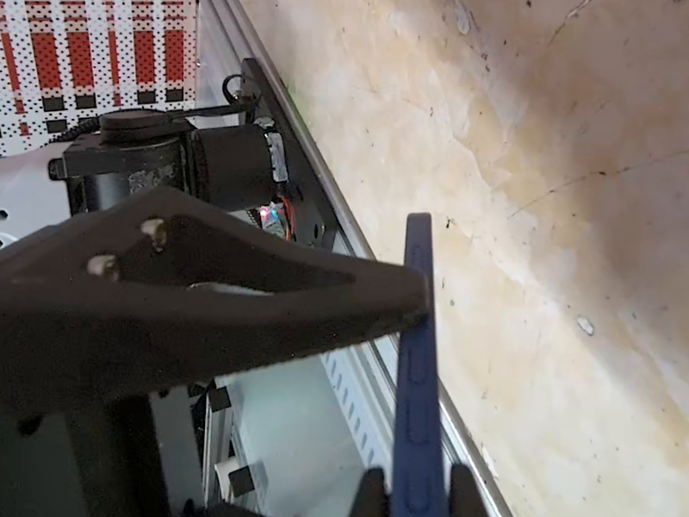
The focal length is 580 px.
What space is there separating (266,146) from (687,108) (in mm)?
330

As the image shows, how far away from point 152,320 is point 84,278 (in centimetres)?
1.5

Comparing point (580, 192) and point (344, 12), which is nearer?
point (580, 192)

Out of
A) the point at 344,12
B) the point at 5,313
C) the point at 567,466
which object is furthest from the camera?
the point at 344,12

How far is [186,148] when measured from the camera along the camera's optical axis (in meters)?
0.399

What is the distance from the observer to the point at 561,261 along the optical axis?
0.674ft

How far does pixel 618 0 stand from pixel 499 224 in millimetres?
97

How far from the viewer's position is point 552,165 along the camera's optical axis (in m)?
0.200

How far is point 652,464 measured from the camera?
188 mm

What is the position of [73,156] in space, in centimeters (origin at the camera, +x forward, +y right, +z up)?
(37.1, -16.4, 6.2)

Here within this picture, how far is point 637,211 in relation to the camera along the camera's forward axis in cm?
17.0

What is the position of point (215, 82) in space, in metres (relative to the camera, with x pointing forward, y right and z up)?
(0.642, -0.140, 0.186)

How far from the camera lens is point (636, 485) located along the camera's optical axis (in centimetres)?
19.6

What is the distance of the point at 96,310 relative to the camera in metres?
0.106

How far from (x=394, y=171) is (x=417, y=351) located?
0.204m

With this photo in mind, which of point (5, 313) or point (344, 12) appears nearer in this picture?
point (5, 313)

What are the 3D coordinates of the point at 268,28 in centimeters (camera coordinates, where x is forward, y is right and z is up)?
(45.9, -6.0, 17.6)

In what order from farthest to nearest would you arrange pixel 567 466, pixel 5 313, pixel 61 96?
pixel 61 96, pixel 567 466, pixel 5 313

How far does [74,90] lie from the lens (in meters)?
0.702

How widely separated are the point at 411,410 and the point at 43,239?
0.076 m

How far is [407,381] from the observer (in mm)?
104

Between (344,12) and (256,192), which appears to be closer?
(344,12)

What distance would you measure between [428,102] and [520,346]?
0.362ft
